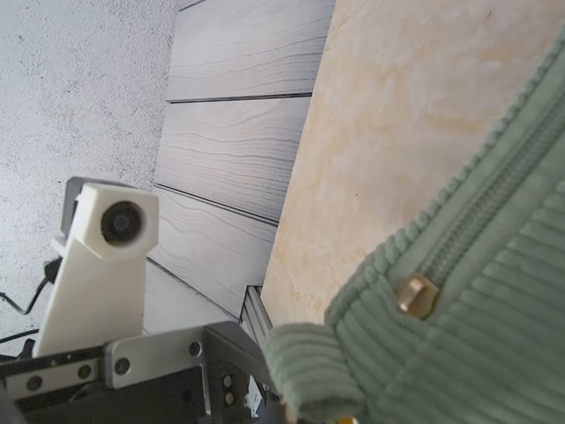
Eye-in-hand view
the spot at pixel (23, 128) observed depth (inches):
20.8
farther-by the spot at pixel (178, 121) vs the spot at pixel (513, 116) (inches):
20.2
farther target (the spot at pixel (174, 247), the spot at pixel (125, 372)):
spot at pixel (174, 247)
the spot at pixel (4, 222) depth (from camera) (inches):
22.2
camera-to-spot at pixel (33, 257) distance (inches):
23.6
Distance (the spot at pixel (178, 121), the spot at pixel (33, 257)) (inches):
12.8
